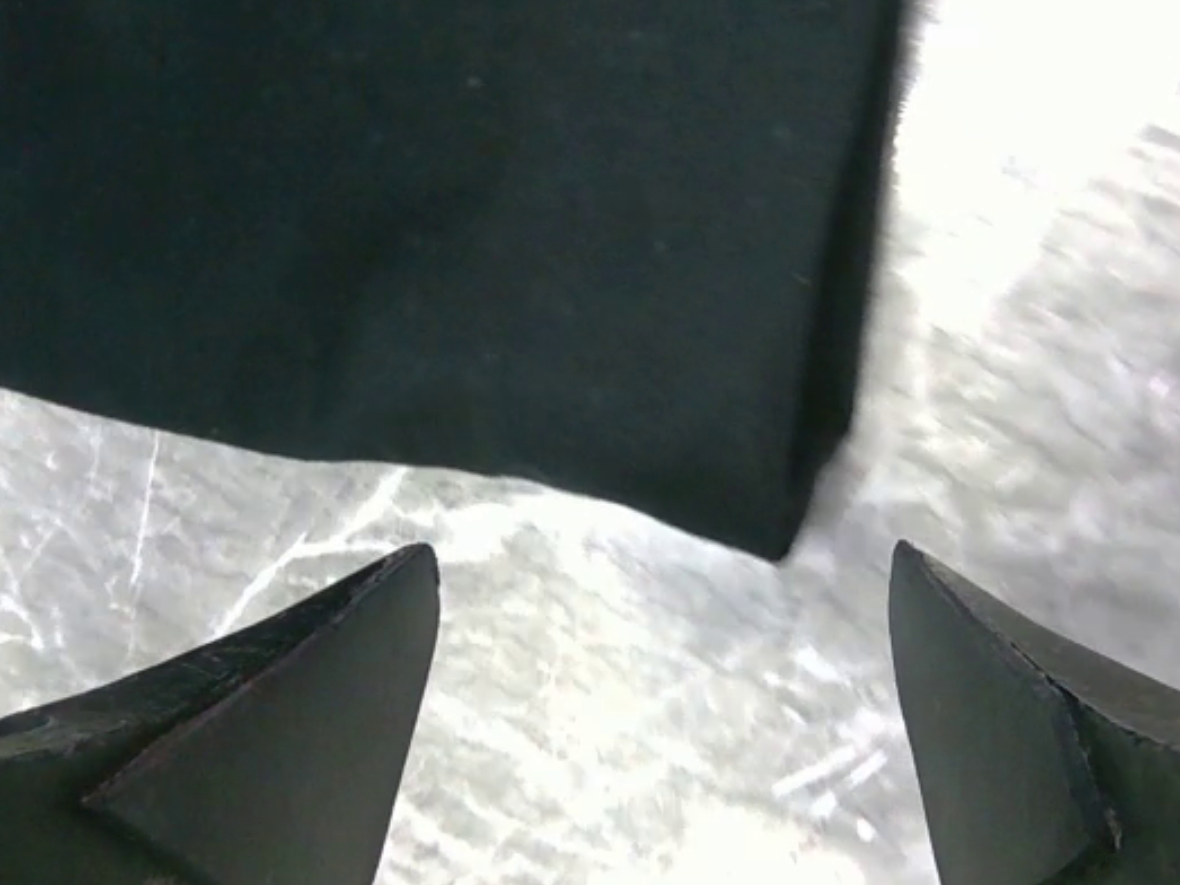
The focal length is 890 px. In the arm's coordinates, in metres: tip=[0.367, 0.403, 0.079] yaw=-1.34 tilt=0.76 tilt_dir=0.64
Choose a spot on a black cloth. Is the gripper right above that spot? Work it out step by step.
Black cloth: pixel (495, 197)
Spot straight below the gripper: (738, 510)
Gap right in the image ≈ -0.055 m
Gap up in the image ≈ 0.065 m
Image right, in the arm's axes = (cos(yaw), sin(yaw)) = (cos(-1.34), sin(-1.34)) = (0.229, -0.973)
Image up, in the arm's axes = (-sin(yaw), cos(yaw)) = (0.973, 0.229)
Move = gap right · image right + gap up · image up = -0.055 · (0.229, -0.973) + 0.065 · (0.973, 0.229) = (0.051, 0.068) m
New position = tip + move = (0.367, 0.403) + (0.051, 0.068) = (0.418, 0.471) m
Length of the move = √(0.051² + 0.068²) = 0.085 m
Lined up (within 0.02 m)? 0.085 ≥ 0.02, so no
